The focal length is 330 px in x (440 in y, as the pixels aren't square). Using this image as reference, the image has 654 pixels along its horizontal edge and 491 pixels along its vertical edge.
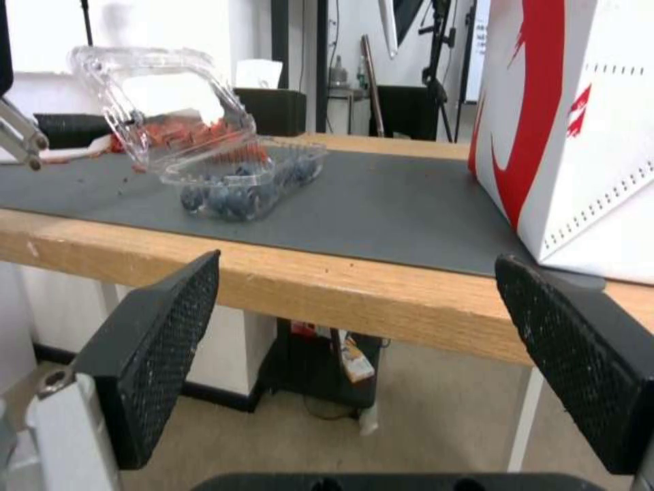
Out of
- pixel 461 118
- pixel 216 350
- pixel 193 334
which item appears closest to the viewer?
pixel 193 334

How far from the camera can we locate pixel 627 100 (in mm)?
194

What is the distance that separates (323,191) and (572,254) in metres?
0.241

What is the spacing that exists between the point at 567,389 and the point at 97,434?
10.9cm

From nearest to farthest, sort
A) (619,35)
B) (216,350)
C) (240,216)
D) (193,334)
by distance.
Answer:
(193,334), (619,35), (240,216), (216,350)

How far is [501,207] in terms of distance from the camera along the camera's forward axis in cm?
32.2

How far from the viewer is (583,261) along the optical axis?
0.733ft

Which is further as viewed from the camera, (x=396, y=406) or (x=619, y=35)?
(x=396, y=406)

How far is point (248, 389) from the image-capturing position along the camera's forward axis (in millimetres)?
1150

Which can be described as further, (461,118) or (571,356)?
(461,118)

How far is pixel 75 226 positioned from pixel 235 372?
947mm

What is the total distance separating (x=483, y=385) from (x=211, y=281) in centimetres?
139.9

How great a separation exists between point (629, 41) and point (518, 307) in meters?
0.166

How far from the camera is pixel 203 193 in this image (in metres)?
0.292

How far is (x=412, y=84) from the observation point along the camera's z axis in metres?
2.727

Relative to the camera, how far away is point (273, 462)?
1005 millimetres

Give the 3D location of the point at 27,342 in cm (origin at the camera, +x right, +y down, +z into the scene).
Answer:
(-119.6, 28.6, 130.4)

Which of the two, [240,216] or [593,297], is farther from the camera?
[240,216]

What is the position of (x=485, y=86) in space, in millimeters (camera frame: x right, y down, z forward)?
(169, -130, 357)

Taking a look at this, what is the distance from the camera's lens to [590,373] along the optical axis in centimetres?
7.8

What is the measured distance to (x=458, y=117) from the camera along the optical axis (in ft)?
8.303

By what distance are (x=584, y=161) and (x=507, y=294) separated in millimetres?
143

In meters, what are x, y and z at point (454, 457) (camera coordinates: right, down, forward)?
(0.394, 0.498, 1.039)
